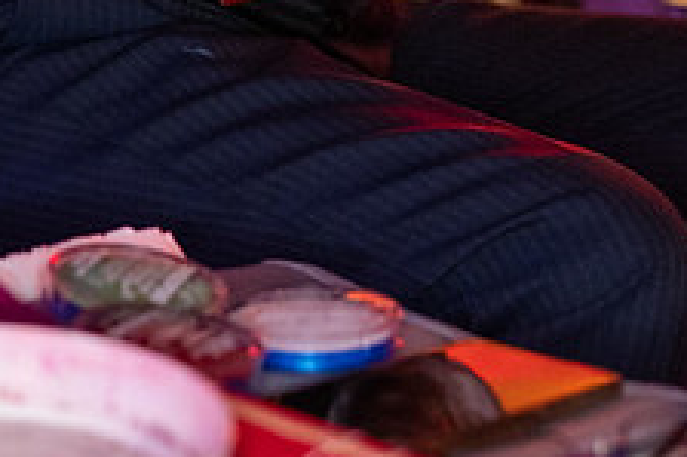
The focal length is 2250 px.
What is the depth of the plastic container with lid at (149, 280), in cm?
103.2
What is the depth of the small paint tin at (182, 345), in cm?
95.9
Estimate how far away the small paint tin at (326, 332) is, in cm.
97.8
